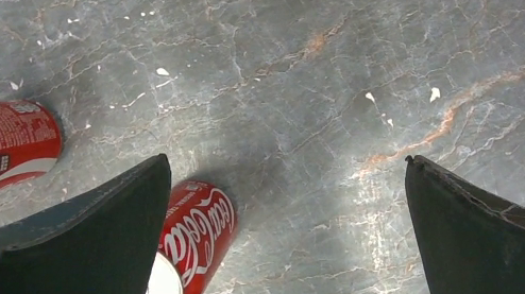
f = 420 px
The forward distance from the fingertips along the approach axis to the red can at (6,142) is 8.1cm.
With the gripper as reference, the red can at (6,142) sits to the left.
